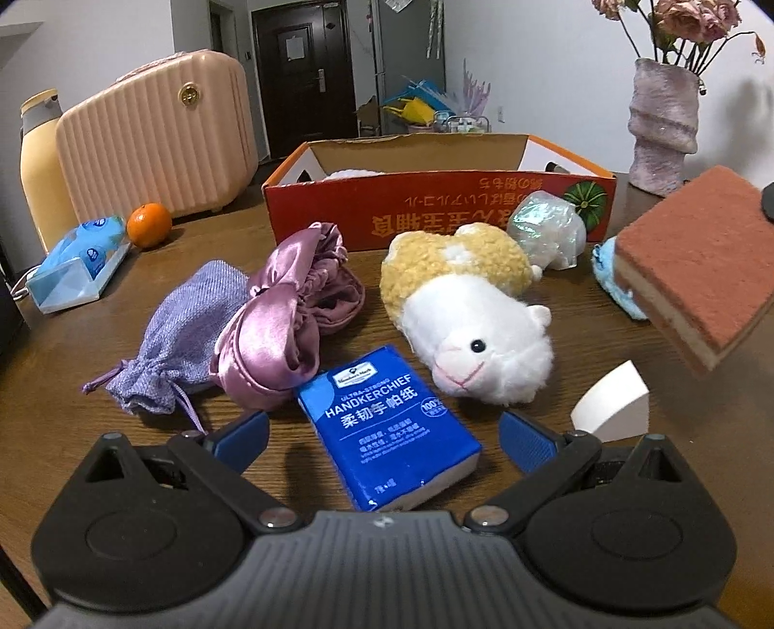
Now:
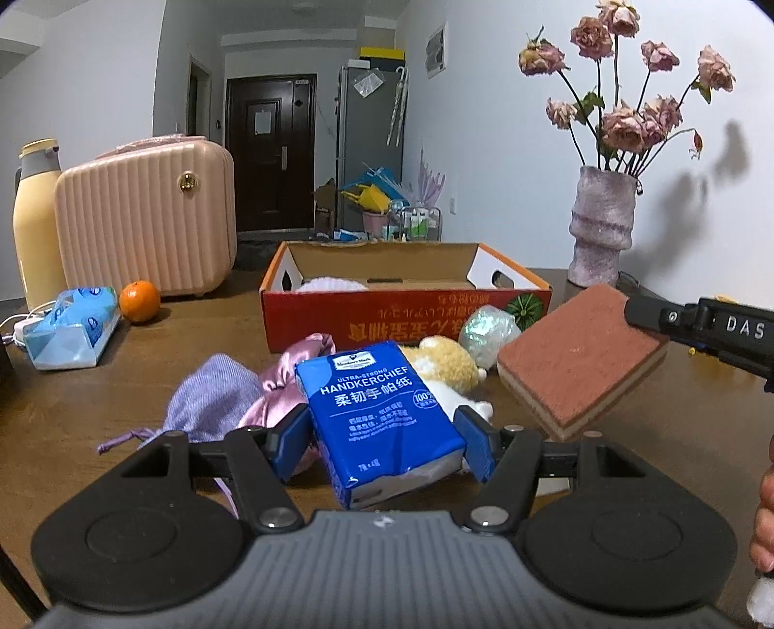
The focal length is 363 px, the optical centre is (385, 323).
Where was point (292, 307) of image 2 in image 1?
[301, 199]
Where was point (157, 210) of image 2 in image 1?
[160, 129]
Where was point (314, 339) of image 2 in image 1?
[312, 228]
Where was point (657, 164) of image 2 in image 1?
[719, 65]
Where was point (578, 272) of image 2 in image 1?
[640, 175]
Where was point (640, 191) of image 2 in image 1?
[703, 91]
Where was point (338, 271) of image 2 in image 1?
[365, 165]
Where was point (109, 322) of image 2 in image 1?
[114, 251]
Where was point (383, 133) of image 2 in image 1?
[422, 47]
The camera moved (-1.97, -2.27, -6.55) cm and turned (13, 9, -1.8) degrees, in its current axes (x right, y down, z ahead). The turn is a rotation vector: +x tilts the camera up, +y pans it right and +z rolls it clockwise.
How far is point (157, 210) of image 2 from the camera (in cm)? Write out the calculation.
Match in image 1: (160, 129)
Lens distortion: too large to triangulate
Estimated depth ≈ 42.0 cm
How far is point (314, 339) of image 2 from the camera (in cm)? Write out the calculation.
Match in image 1: (312, 228)
Lens distortion: small
Corrected for the turn = (312, 228) rotated by (-13, -9, 1.8) degrees = (255, 307)
Shift in x = 255 - 314 = -59 px
Pixels from centre = 255 - 385 = -130 px
Depth = (focal length · move right - pixels from centre · move ahead) / shift = (363 · (-1.97) - (-130) · (-6.55)) / (-59) = (-715.11 - 851.5) / (-59) = -1566.61 / (-59) = 26.6 cm
